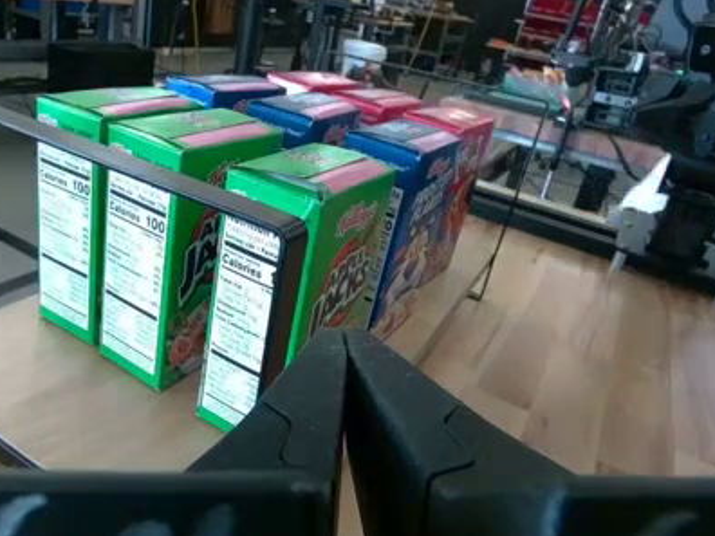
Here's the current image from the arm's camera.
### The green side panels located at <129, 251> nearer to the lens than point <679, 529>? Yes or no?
No

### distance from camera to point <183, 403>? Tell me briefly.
It's about 267 mm away.

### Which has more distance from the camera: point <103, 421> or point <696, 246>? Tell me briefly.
point <696, 246>

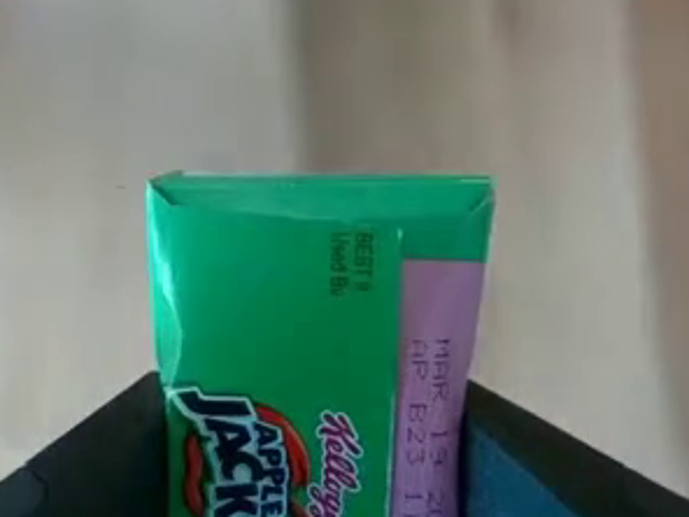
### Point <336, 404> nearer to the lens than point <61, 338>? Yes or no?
Yes

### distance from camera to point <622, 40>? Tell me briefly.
It's about 286 mm away.

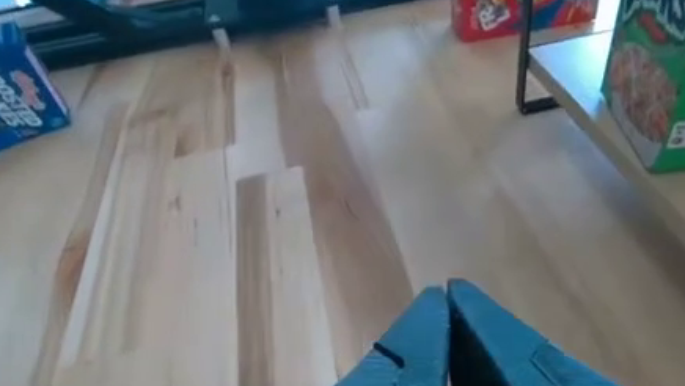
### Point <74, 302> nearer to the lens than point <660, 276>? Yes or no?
No

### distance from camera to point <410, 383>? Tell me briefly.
It's about 61 mm away.

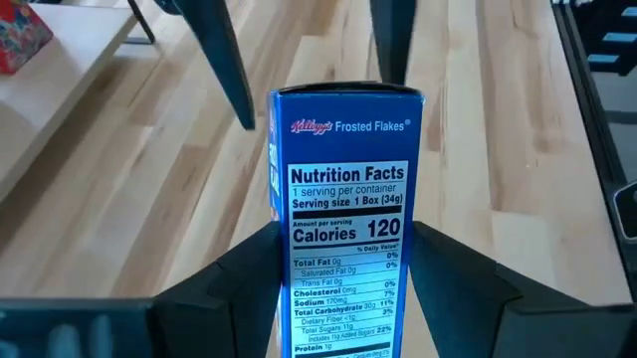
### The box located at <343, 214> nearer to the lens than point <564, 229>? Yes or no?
Yes

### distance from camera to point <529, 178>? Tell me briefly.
It's about 293 mm away.

